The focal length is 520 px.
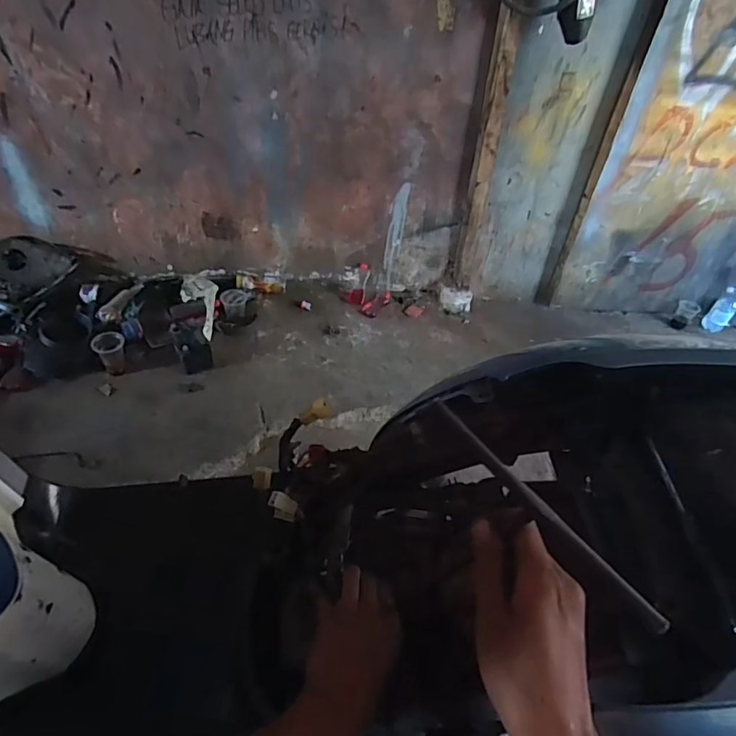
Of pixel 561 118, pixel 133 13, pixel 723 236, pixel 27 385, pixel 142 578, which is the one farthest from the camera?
pixel 723 236

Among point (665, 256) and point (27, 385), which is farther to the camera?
point (665, 256)

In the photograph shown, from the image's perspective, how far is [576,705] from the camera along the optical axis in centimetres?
31.3

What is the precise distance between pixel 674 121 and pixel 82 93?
5.100ft

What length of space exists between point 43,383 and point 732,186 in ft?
6.683

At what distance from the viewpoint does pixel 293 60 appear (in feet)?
4.083

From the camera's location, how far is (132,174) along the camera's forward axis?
4.479 ft

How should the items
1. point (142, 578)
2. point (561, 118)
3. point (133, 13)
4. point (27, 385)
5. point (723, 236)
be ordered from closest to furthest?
point (142, 578) < point (133, 13) < point (27, 385) < point (561, 118) < point (723, 236)

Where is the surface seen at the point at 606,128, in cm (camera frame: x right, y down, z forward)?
(69.6, -70.0, 150.5)

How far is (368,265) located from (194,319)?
0.600m

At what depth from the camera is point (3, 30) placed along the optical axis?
110.6 cm

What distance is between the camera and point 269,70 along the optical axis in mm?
1256

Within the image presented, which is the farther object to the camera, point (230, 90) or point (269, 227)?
point (269, 227)

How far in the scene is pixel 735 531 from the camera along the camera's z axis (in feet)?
1.308

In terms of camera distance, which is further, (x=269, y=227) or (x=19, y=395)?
(x=269, y=227)

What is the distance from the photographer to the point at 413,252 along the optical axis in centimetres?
167.8

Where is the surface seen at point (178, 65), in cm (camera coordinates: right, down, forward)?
(-44.8, -71.3, 121.6)

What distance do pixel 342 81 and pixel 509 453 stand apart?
1.142 metres

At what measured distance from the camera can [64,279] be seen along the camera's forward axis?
1.472 m

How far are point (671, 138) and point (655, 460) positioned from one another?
4.597 feet

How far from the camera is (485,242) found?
168.3 cm

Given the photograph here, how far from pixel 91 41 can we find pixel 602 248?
60.64 inches

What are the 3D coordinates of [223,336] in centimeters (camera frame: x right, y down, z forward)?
(-39.5, -8.6, 141.2)
